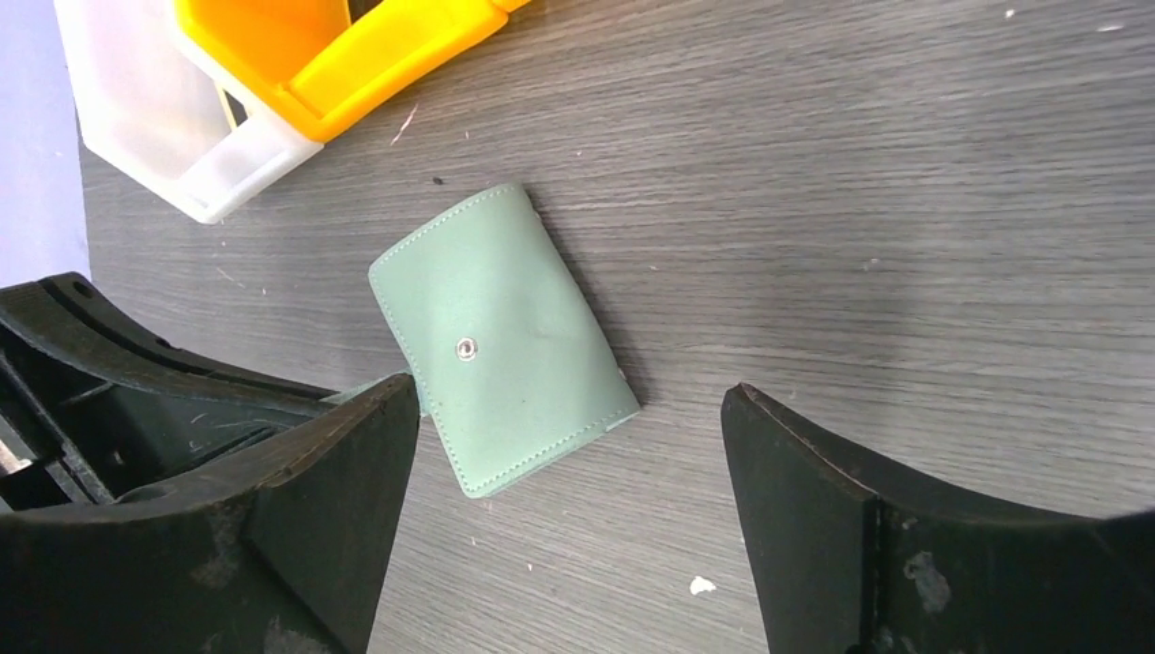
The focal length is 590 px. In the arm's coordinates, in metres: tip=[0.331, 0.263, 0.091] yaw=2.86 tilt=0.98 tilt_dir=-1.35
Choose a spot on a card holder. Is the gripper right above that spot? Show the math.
Card holder: pixel (527, 394)
Where the gripper would land: (695, 365)
Offset right in the image ≈ -0.053 m
Offset up in the image ≈ -0.012 m
Image right, in the arm's axes = (cos(yaw), sin(yaw)) = (cos(2.86), sin(2.86)) = (-0.961, 0.278)
Image up, in the arm's axes = (-sin(yaw), cos(yaw)) = (-0.278, -0.961)
Move = offset right × image right + offset up × image up = -0.053 × (-0.961, 0.278) + (-0.012) × (-0.278, -0.961) = (0.054, -0.003) m
New position = tip + move = (0.331, 0.263) + (0.054, -0.003) = (0.385, 0.260) m
Length of the move = √(0.054² + (-0.003)²) = 0.054 m
Lined up (within 0.02 m)? 0.054 ≥ 0.02, so no
